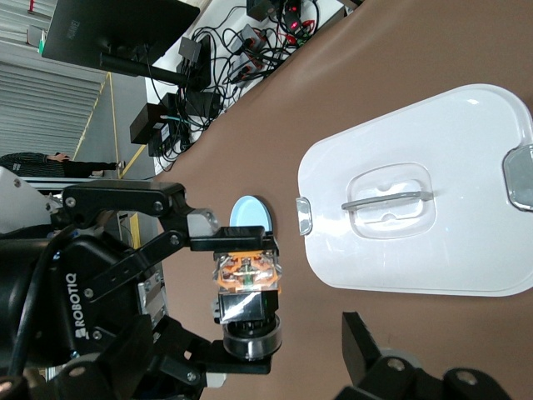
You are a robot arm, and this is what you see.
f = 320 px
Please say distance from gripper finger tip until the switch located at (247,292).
1.4 centimetres
